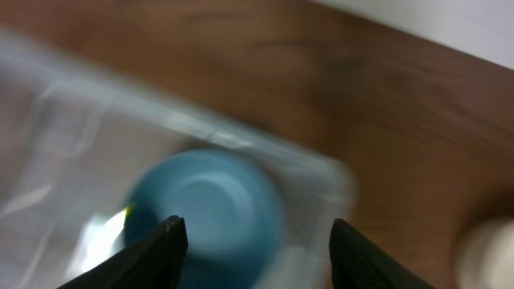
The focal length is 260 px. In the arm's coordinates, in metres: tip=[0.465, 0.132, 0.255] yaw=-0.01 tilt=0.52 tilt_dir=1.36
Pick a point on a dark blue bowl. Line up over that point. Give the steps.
Dark blue bowl: pixel (207, 187)
Where the gripper would land: (234, 184)
Offset right in the image ≈ -0.034 m
Offset up in the image ≈ -0.002 m
Image right, in the arm's axes = (cos(yaw), sin(yaw)) = (cos(-0.01), sin(-0.01)) = (1.000, -0.010)
Image up, in the arm's axes = (-sin(yaw), cos(yaw)) = (0.010, 1.000)
Move = offset right · image right + offset up · image up = -0.034 · (1.000, -0.010) + (-0.002) · (0.010, 1.000) = (-0.034, -0.002) m
New position = tip + move = (0.465, 0.132) + (-0.034, -0.002) = (0.431, 0.130) m
Distance to move = √((-0.034)² + (-0.002)²) = 0.034 m
Lined up already (within 0.02 m)? 0.034 ≥ 0.02, so no
